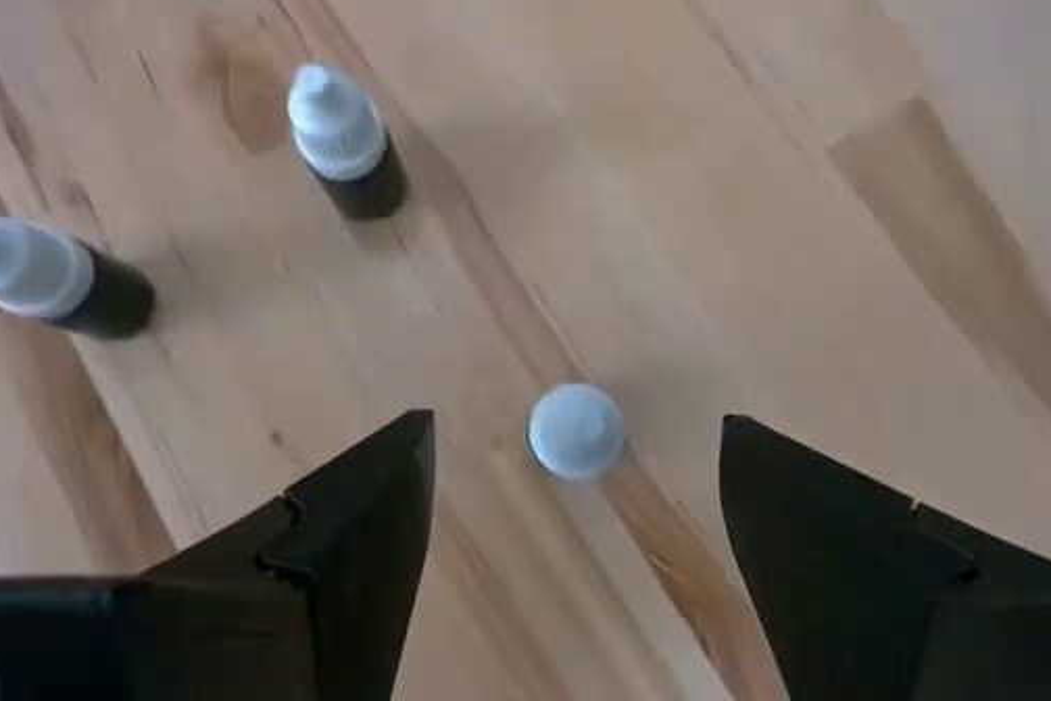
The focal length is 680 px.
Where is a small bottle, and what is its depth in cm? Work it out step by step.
Position in the image: (53, 282)
Opposite edges: (30, 316), (57, 233)
Size in the image = √((57 - 30)² + (316 - 233)²) = 87 px
True size ≈ 1.7 cm
Depth = focal length · true size / size in the image = 680 · 1.7 / 87 = 13.3 cm
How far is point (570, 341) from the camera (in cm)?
16.1
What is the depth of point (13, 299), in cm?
12.5
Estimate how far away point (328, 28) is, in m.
0.17
